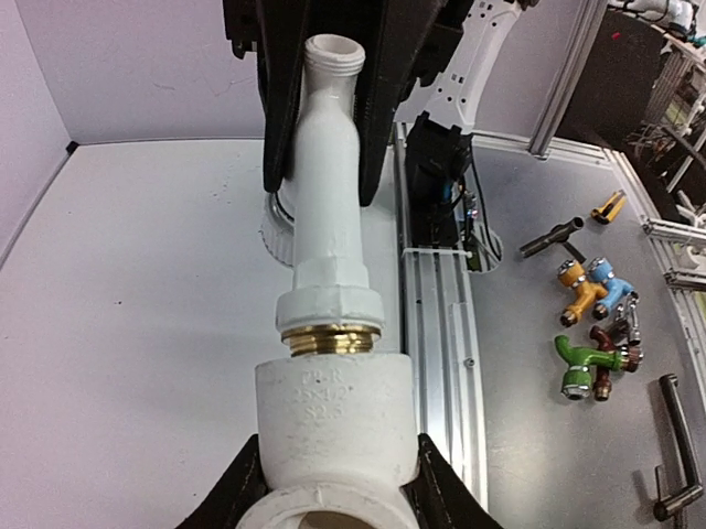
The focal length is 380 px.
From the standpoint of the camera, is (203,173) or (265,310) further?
(203,173)

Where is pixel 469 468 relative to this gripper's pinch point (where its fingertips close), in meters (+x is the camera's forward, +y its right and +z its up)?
(0.263, 0.139, -0.182)

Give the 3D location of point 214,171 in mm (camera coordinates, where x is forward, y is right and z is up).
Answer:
(633, -230, 154)

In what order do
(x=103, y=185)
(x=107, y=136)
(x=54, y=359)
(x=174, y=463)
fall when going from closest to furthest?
(x=174, y=463)
(x=54, y=359)
(x=103, y=185)
(x=107, y=136)

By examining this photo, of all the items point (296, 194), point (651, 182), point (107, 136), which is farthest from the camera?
point (651, 182)

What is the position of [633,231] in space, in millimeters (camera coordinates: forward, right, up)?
(577, 561, 50)

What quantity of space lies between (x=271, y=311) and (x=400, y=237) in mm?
218

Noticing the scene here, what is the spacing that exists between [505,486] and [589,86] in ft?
4.335

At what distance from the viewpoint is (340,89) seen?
10.8cm

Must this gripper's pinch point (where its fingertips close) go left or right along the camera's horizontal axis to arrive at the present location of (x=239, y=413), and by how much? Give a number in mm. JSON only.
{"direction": "left", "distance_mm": 120}

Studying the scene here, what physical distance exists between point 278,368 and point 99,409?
46.0 cm

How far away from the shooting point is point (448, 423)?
1.274 feet

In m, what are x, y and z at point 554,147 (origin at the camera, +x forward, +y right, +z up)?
(0.706, 0.458, 0.241)

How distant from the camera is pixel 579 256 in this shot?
52.6 cm

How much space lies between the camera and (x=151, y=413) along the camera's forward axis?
0.387 meters

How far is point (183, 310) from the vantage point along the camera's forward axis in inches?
18.56

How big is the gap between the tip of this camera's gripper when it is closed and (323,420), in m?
0.036

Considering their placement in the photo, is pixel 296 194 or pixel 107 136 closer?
pixel 296 194

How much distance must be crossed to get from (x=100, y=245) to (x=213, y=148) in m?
0.280

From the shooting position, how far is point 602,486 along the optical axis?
1.080 feet

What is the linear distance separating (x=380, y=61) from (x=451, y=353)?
0.398 meters

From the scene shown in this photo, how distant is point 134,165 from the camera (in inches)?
25.32

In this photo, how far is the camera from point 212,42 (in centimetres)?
55.5

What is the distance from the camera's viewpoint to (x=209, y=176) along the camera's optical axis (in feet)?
2.046

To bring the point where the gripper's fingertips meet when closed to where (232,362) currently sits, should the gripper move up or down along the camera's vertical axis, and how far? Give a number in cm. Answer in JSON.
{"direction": "down", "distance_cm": 7.6}

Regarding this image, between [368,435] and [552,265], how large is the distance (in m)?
0.560

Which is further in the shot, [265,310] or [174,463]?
[265,310]
